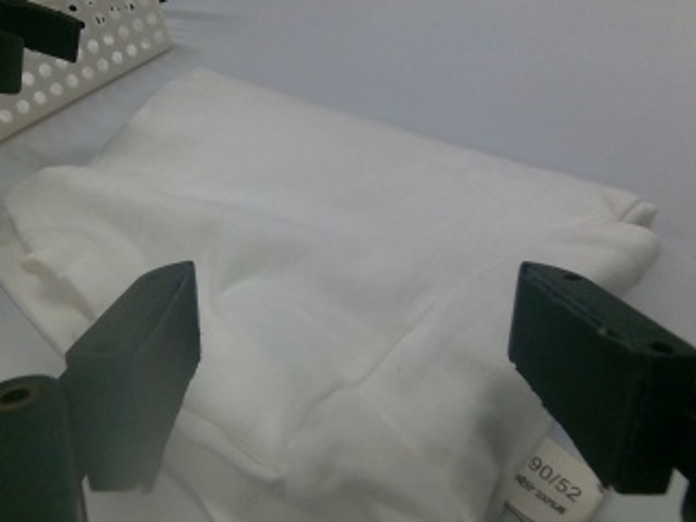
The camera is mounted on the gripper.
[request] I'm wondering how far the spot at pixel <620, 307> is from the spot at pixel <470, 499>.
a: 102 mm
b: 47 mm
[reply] b
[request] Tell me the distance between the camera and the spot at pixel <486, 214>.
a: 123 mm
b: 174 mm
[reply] b
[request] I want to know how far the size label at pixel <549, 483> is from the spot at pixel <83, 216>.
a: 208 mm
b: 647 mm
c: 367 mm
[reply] a
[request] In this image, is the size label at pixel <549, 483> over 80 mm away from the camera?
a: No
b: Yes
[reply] b
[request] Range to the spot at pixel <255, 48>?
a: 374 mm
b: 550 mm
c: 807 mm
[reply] a
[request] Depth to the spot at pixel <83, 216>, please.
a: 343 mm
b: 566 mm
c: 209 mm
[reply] c
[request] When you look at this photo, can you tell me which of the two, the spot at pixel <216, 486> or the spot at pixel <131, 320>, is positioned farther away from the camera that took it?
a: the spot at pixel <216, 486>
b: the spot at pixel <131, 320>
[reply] a
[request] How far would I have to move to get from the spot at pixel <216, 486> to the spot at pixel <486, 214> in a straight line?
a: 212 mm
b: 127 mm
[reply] b
